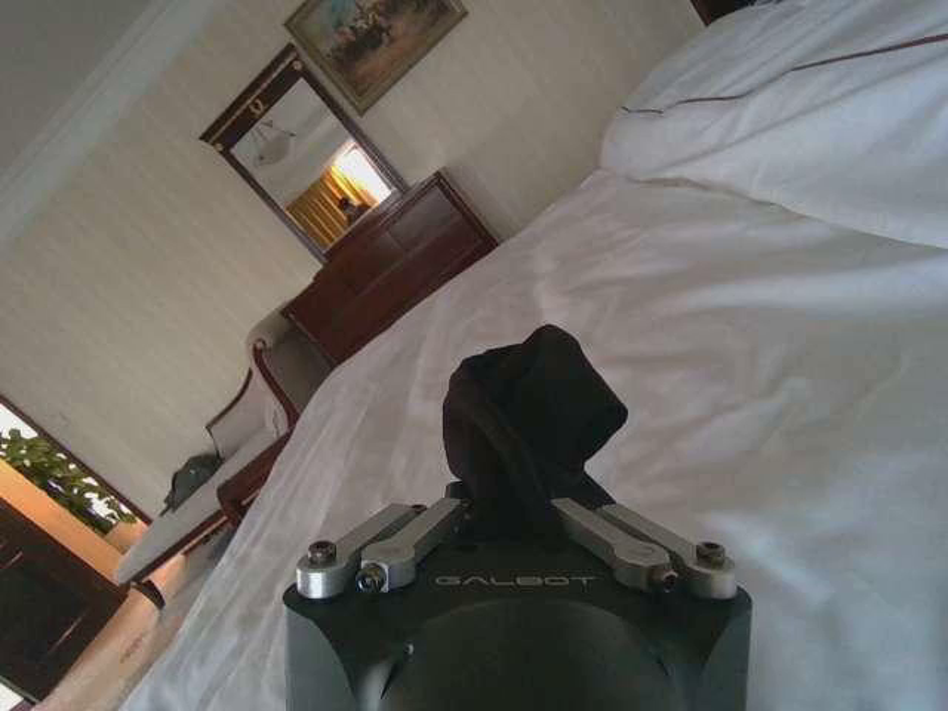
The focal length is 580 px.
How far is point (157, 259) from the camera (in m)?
3.62
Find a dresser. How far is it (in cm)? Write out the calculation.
Position in the image: (422, 236)
Endpoints: (301, 329), (466, 204)
Size in the image = √((466 − 301)² + (329 − 204)²) = 207 px
True size ≈ 115.2 cm
Depth = focal length × true size ÷ size in the image = 580 × 115.2 ÷ 207 = 322.8 cm
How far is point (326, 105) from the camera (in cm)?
326.7
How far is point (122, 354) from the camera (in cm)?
384.4
